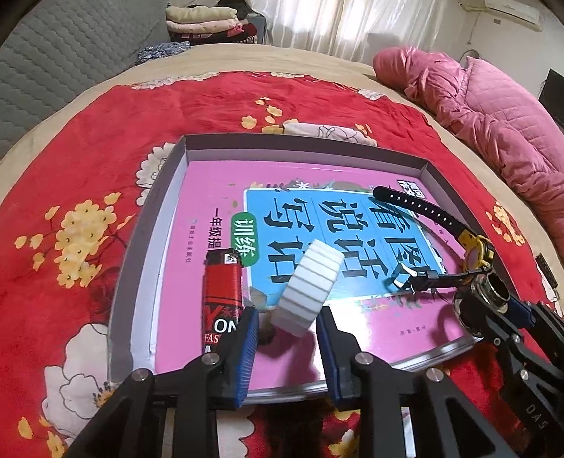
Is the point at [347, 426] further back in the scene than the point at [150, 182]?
no

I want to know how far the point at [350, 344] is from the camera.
8.2 cm

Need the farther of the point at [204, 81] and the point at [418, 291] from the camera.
the point at [204, 81]

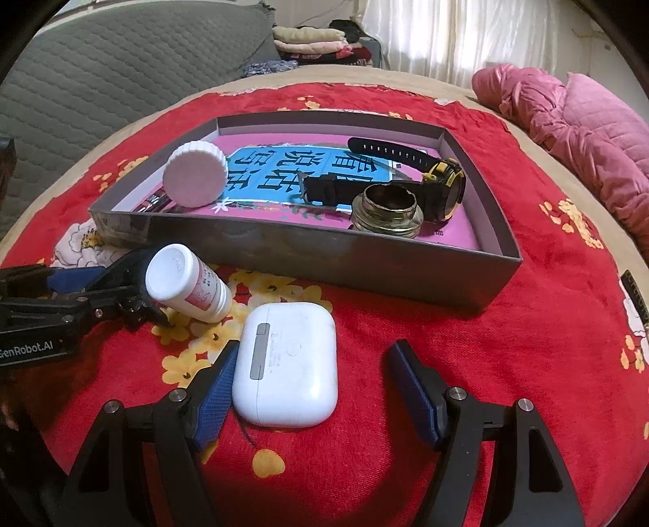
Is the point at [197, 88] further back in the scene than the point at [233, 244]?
yes

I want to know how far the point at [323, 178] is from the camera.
14.7 cm

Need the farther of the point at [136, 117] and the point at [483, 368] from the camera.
the point at [136, 117]

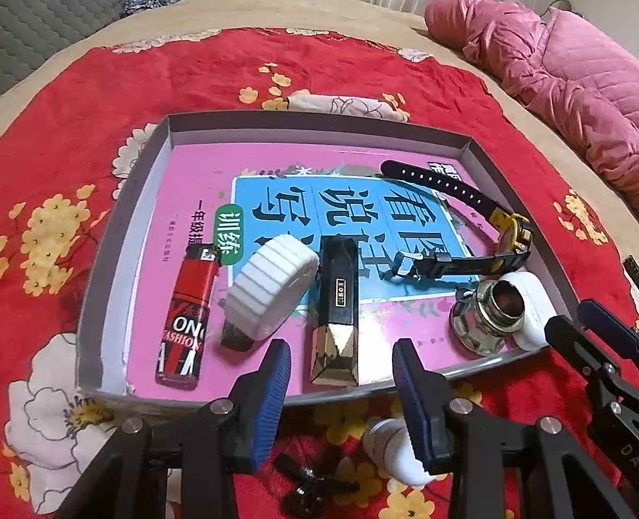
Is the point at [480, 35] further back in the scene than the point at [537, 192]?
yes

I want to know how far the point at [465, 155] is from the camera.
29.3 cm

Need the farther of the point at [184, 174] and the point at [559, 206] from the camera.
the point at [559, 206]

